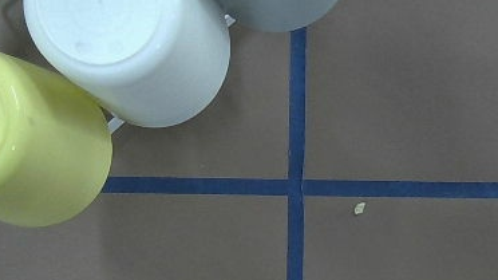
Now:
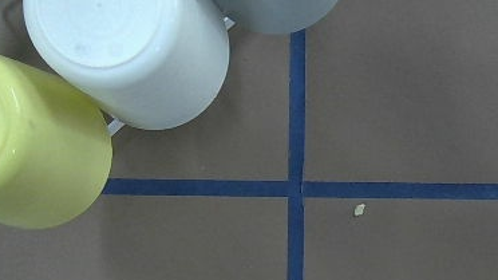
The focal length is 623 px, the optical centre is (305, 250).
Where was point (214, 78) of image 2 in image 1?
[215, 76]
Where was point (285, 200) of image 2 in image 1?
[285, 198]
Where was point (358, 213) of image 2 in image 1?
[358, 212]
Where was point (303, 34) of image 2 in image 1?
[303, 32]
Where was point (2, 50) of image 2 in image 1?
[1, 47]
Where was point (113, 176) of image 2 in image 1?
[113, 174]
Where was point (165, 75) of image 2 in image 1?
[165, 73]
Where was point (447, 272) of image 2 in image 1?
[448, 271]
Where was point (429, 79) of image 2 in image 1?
[429, 78]
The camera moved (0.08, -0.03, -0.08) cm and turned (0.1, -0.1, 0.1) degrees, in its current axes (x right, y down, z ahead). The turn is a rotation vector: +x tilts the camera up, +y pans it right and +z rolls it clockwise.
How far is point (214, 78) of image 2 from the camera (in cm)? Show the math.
Same point in image 1: (215, 76)
Lens distortion: small
Without the rotation = (215, 76) rotated by (-0.1, 0.1, -0.1) degrees = (216, 77)
Parallax in x = 216 - 214 = 2 px, too small to triangulate
Depth ≈ 28.9 cm
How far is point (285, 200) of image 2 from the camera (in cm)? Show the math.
Same point in image 1: (285, 198)
Lens distortion: small
Without the rotation = (285, 198) rotated by (-0.1, 0.1, -0.1) degrees = (286, 199)
Parallax in x = 286 - 285 = 1 px, too small to triangulate
Depth ≈ 38.0 cm
